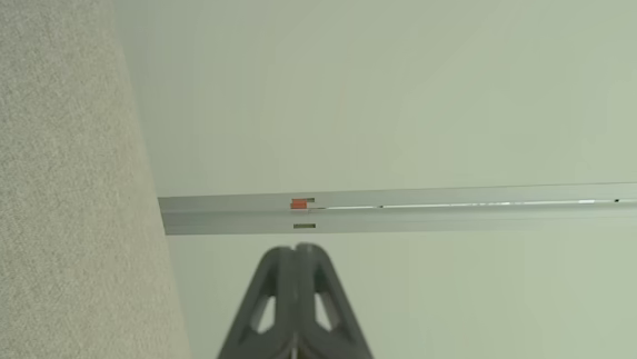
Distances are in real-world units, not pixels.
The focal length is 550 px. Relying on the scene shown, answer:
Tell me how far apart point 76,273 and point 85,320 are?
0.03 m

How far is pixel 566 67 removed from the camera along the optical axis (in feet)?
2.32

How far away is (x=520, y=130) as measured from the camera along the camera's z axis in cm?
74.5

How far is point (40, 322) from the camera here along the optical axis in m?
0.26

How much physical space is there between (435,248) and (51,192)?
0.64 meters

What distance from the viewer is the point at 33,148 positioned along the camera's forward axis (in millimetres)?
265

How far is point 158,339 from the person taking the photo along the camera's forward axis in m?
0.44

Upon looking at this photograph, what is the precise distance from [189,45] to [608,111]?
1.789 ft

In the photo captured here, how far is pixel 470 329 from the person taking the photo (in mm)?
889

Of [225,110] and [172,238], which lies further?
[172,238]

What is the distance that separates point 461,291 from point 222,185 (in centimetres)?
40.8

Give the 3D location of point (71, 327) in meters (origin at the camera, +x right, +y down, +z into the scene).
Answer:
(-0.140, 0.084, 0.290)

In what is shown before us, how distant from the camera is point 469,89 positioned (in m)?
0.73

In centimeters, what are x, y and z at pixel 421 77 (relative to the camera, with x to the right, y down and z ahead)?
(13.2, -13.0, 72.8)

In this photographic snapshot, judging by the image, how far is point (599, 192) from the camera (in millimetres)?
765

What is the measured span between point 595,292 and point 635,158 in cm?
22.2

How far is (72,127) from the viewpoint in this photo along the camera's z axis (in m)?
0.31

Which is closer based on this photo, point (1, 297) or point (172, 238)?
point (1, 297)

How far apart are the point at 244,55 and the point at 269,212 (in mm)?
238

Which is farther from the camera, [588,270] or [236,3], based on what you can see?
[588,270]

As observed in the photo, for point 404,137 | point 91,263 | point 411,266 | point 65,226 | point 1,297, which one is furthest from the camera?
point 411,266

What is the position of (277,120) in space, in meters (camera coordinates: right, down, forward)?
(-0.058, -0.081, 0.763)

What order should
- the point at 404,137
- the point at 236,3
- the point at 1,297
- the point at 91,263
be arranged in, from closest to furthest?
the point at 1,297
the point at 91,263
the point at 236,3
the point at 404,137
